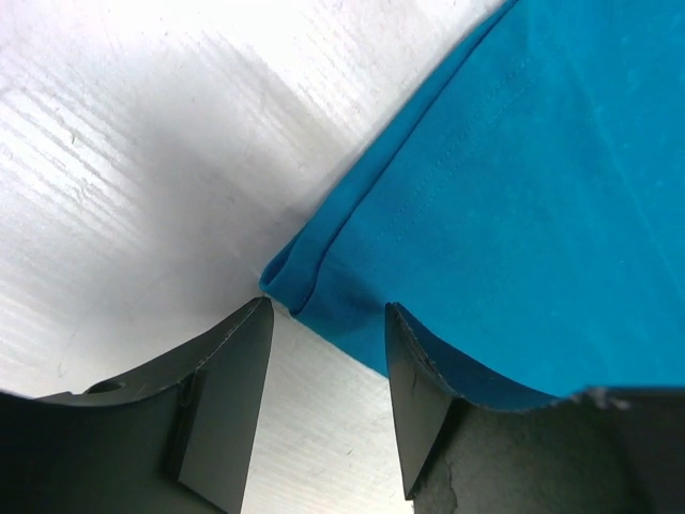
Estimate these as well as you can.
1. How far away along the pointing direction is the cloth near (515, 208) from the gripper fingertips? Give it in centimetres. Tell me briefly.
Around 4.2 cm to go.
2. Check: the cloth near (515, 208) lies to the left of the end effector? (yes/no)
no
